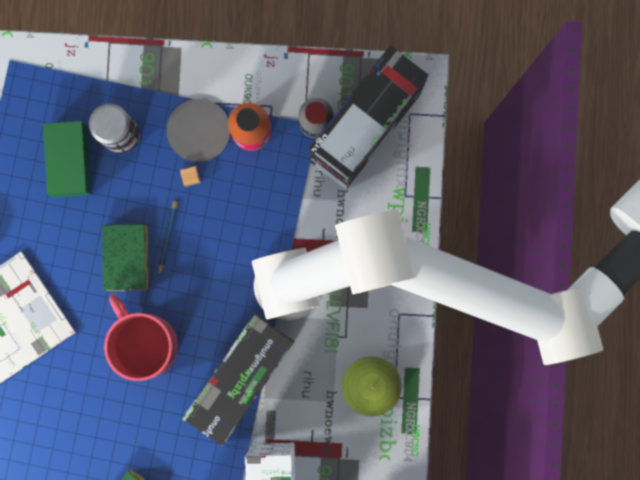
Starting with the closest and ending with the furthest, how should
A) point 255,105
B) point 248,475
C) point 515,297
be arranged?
point 515,297 → point 248,475 → point 255,105

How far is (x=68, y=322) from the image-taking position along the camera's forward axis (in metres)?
2.246

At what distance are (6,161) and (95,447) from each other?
417 mm

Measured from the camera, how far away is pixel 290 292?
2.002m

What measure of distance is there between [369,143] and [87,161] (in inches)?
16.65

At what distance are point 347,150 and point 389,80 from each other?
0.344ft

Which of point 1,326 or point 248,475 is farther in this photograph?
point 1,326

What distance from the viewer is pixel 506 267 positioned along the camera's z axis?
2.549m

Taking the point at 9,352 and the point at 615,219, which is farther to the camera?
the point at 9,352

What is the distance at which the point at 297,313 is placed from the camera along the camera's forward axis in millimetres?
2213

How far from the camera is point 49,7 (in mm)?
3078

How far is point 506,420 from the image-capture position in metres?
2.434

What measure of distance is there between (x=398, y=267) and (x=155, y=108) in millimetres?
654

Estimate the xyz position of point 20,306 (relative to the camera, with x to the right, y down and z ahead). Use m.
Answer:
(-0.414, 0.092, 2.236)

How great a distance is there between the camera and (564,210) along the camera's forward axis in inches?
79.57

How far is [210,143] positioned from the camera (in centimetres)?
225.6

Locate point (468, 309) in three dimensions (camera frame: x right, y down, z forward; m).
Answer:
(0.166, 0.078, 1.809)
